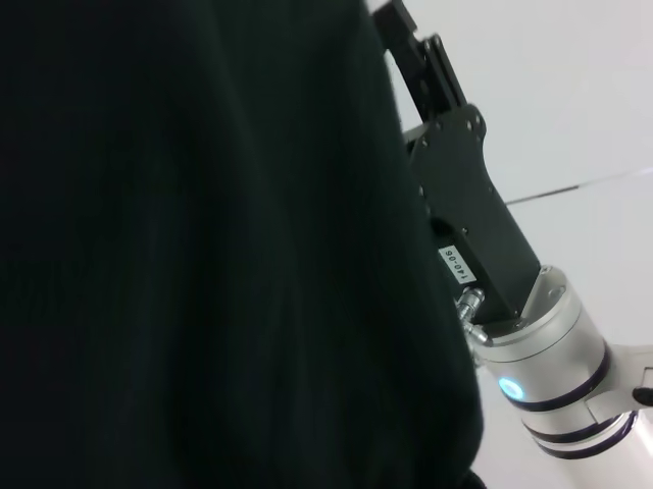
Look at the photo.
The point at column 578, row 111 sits 665 millimetres from the camera.
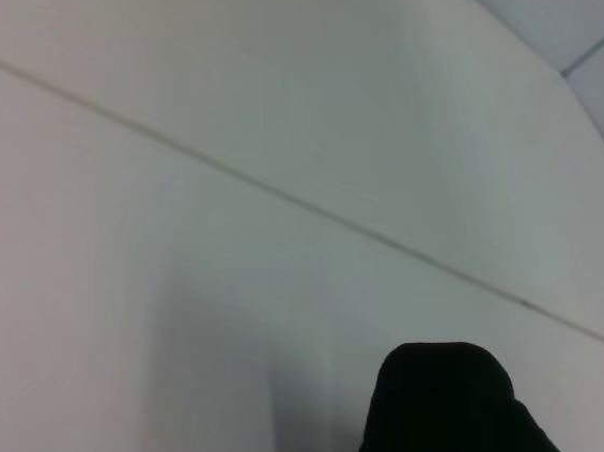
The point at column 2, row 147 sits 222 millimetres from the camera.
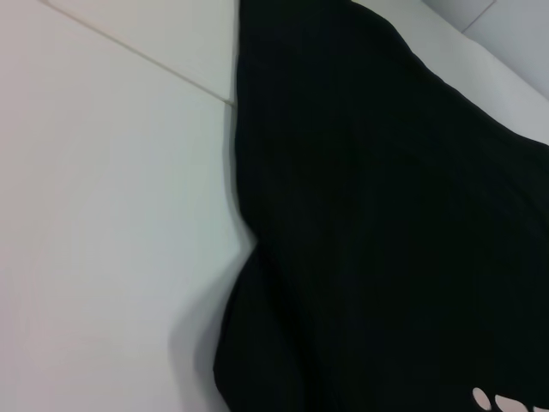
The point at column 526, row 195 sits 581 millimetres from the camera.
